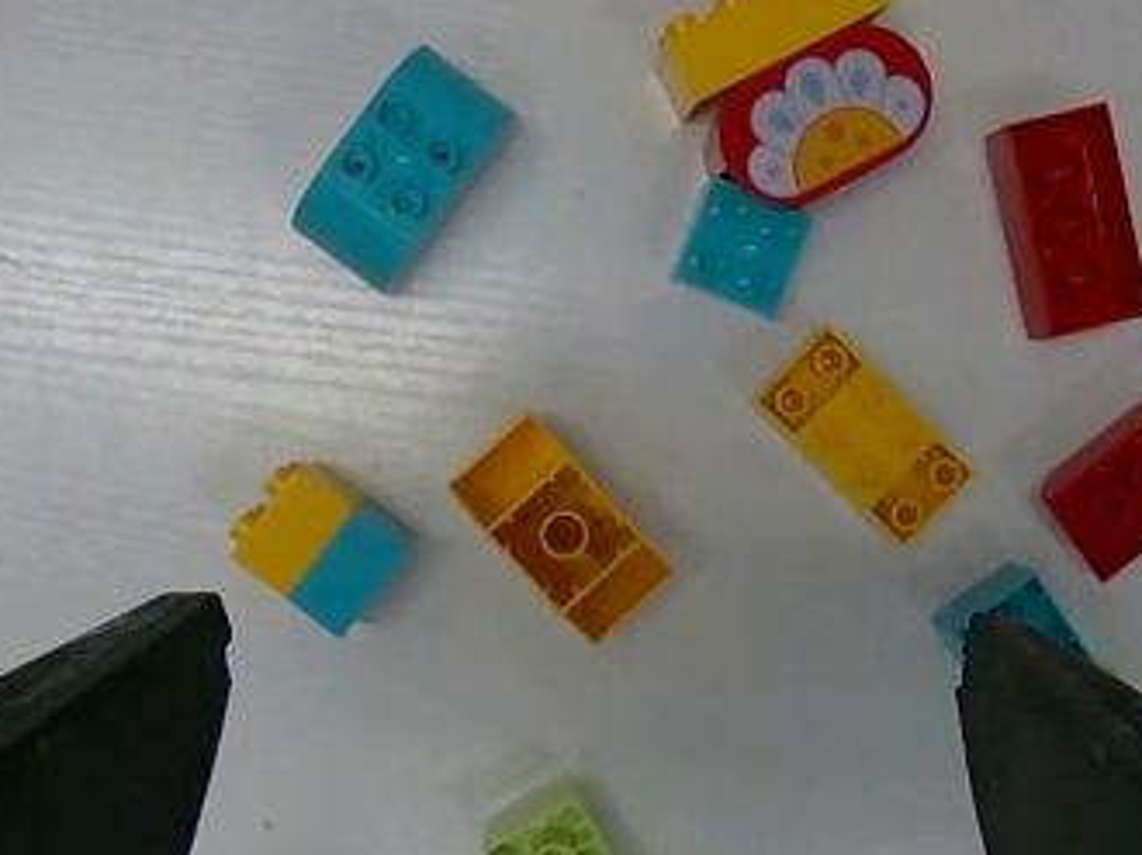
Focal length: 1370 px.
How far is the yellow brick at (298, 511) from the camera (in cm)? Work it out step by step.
Real span ≈ 3.5 cm
Edges: (252, 573), (329, 471)
Span in the image = √((329 - 252)² + (573 - 471)²) = 128 px
Depth = focal length × real span / span in the image = 1370 × 3.5 / 128 = 37.5 cm
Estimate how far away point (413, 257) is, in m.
0.400
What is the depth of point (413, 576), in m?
0.409
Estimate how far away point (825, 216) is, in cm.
41.1
